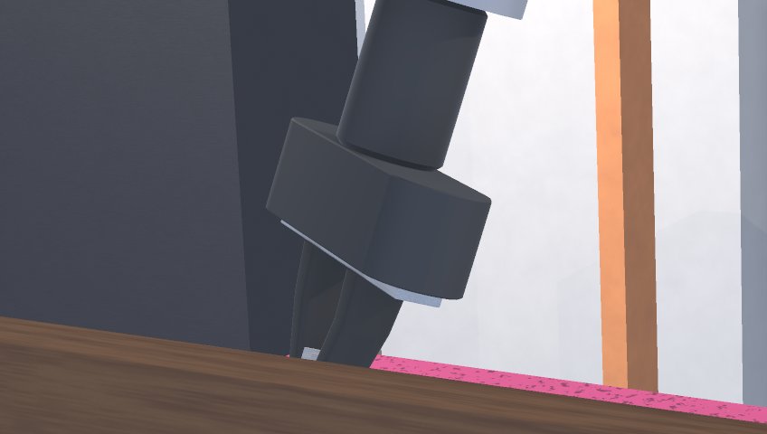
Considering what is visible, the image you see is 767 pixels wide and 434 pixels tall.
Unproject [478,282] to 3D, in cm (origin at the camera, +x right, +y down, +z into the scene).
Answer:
(17.9, 12.4, 428.2)

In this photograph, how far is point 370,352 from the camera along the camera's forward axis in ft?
3.373

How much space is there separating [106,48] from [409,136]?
9.968 ft

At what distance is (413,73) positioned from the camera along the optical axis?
100.7cm

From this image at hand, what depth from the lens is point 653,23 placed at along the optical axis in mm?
3967

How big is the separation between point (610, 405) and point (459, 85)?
511 millimetres

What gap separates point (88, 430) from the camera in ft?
1.914

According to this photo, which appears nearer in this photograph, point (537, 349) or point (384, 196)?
point (384, 196)

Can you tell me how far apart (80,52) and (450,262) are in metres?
3.122

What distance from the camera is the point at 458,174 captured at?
4.253 m

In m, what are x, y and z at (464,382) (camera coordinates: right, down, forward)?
(0.019, 0.040, 0.540)

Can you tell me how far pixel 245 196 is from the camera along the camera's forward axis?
3921 mm

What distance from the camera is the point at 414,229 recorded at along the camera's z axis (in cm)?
96.9

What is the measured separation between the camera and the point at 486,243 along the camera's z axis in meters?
4.253

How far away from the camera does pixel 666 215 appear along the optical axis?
158.90 inches

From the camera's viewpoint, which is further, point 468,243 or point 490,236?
point 490,236

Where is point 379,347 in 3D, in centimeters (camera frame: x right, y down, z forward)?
(-0.2, 5.9, 102.8)

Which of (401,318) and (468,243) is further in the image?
(401,318)

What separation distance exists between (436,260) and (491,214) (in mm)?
3265

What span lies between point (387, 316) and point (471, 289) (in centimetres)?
327.8

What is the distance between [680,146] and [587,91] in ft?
0.661
